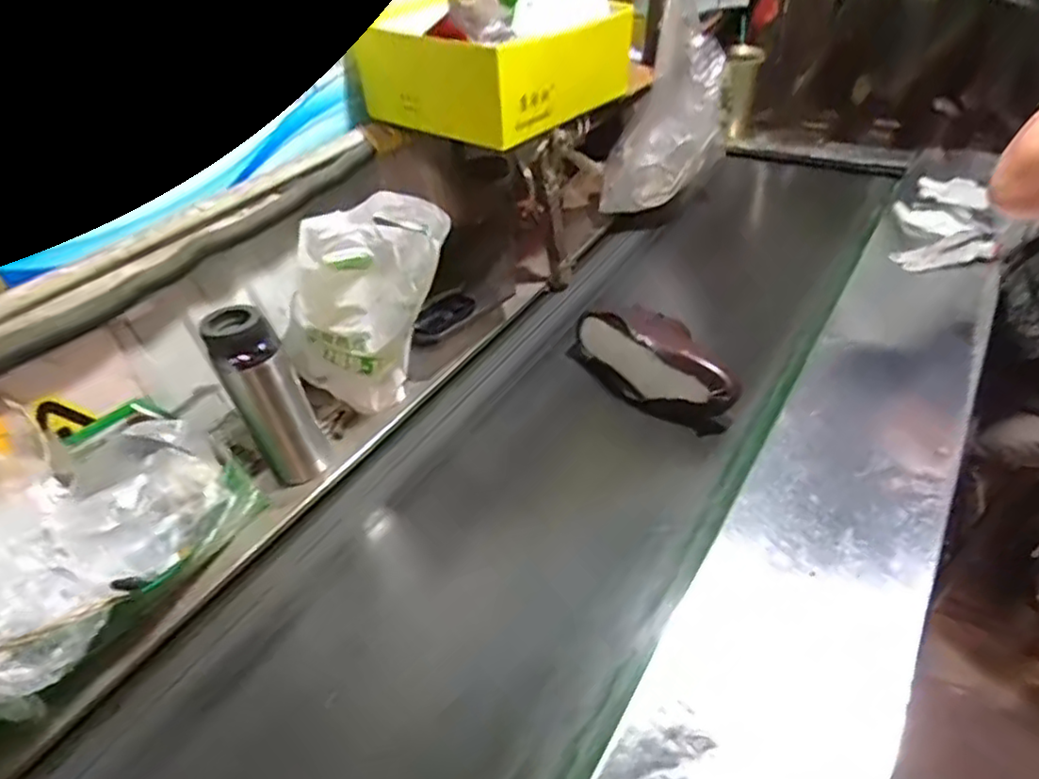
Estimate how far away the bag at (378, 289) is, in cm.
83.0
